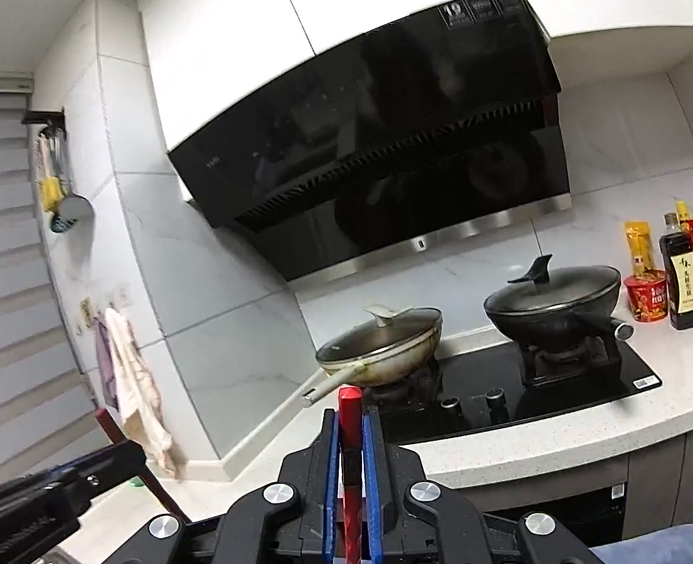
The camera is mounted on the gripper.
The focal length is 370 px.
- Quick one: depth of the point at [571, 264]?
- 92.7 centimetres
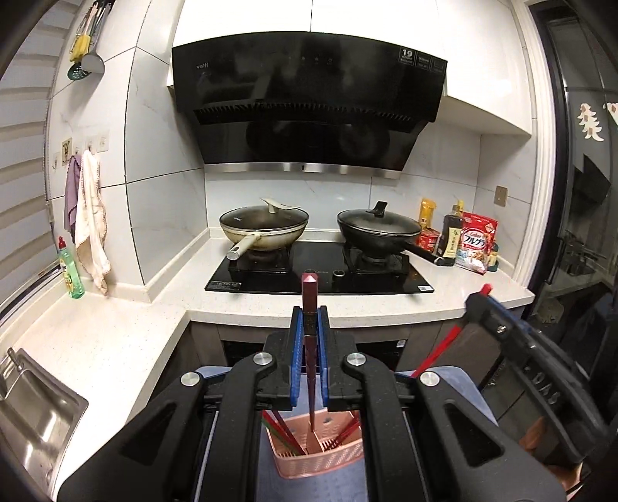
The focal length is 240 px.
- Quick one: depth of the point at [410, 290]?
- 73.1 centimetres
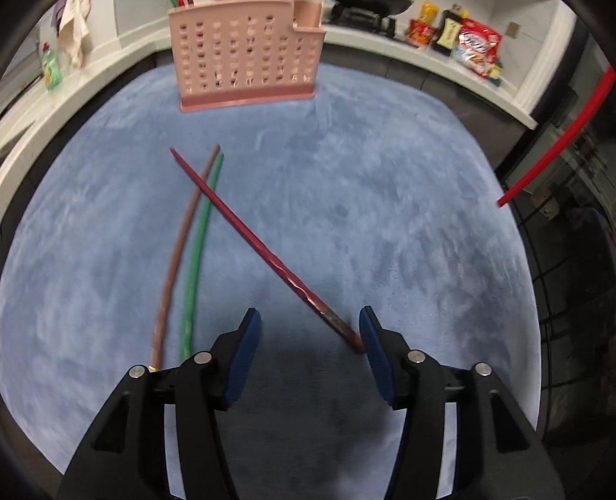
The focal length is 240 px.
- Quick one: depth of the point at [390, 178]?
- 21.9 centimetres
